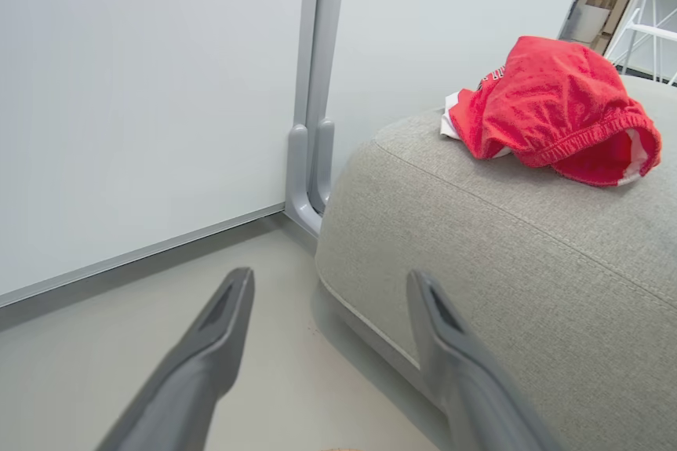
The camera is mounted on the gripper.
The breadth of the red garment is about 116 millimetres.
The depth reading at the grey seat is 298 millimetres.
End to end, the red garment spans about 174 millimetres.
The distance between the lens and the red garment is 336 millimetres.
